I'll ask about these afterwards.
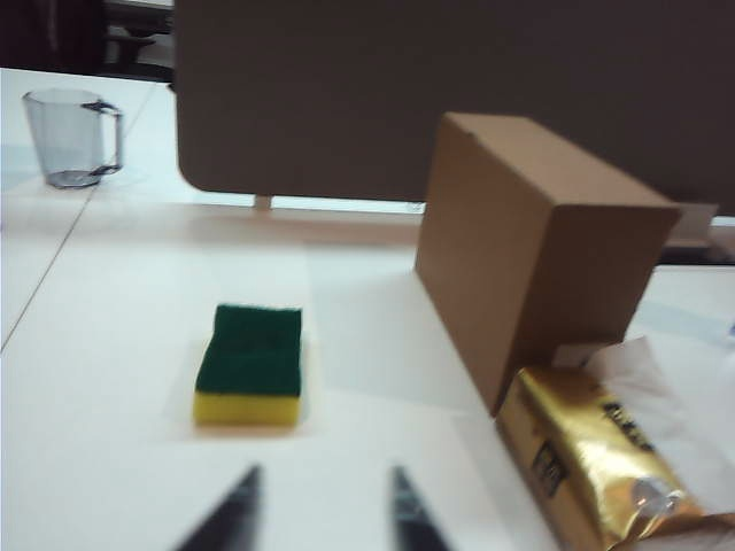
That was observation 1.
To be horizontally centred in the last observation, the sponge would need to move right.
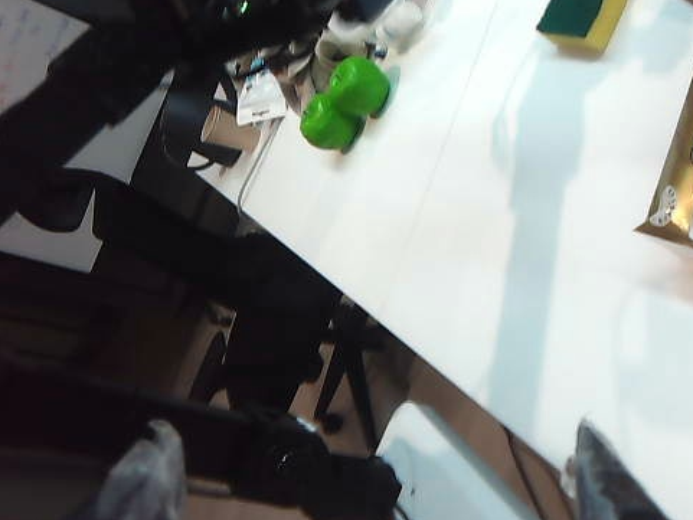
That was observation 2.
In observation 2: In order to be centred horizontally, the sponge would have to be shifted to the left.
